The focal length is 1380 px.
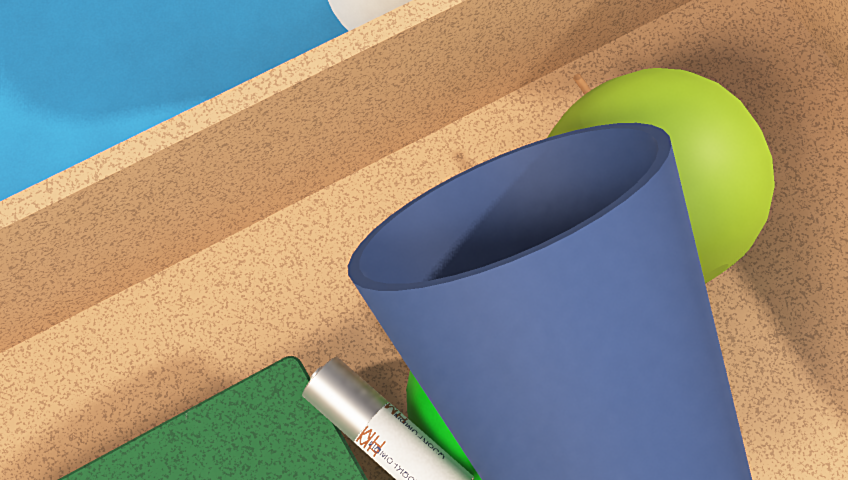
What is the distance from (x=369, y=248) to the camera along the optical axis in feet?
1.086

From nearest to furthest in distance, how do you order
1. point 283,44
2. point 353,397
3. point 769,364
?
1. point 353,397
2. point 769,364
3. point 283,44

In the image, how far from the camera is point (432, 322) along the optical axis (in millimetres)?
292

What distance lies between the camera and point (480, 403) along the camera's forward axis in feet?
0.986

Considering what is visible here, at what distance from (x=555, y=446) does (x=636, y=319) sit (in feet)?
0.110

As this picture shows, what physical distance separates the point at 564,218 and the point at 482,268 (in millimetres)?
74

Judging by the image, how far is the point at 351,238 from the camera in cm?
44.1

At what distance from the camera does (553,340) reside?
28.7 centimetres

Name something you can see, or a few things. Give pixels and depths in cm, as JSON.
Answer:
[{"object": "battery", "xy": [378, 426], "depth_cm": 36.6}]

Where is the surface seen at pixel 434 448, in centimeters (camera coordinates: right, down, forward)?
(0.3, 5.5, 36.7)

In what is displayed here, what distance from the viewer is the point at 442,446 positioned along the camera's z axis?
1.224ft

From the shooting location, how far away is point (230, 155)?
1.299 ft

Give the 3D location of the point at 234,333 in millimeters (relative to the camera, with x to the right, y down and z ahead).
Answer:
(-59, 29, 429)

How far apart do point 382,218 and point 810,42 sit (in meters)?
0.158

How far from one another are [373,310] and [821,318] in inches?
7.12

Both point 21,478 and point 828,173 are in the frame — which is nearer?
point 21,478

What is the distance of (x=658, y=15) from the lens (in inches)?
18.49

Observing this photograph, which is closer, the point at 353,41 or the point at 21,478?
the point at 353,41
